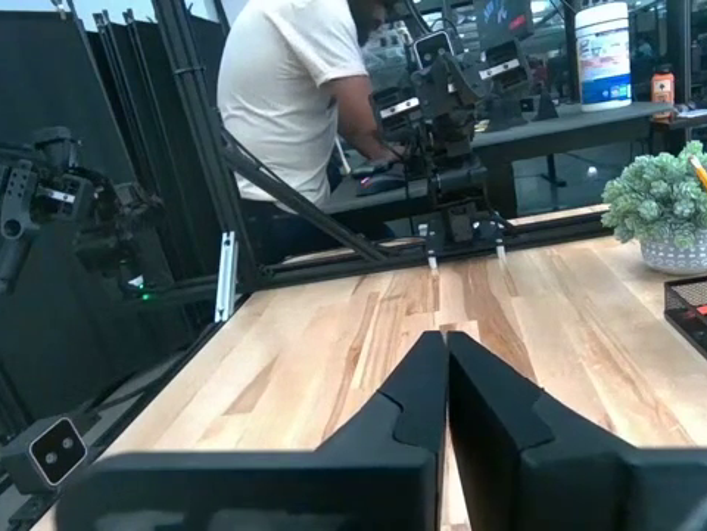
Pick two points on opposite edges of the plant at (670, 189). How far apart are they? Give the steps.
Physical span ≈ 10.0 cm
Endpoints: (646, 156), (700, 230)
Apparent span = √((700 - 646)² + (230 - 156)²) = 92 px
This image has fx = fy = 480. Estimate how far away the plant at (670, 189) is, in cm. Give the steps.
Depth = focal length × physical span / apparent span = 480 × 10.0 / 92 = 52.2 cm
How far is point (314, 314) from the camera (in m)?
0.651
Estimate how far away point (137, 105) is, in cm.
246.3
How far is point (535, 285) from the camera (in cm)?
60.0
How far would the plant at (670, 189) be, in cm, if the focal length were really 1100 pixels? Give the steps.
Depth = focal length × physical span / apparent span = 1100 × 10.0 / 92 = 119.6 cm
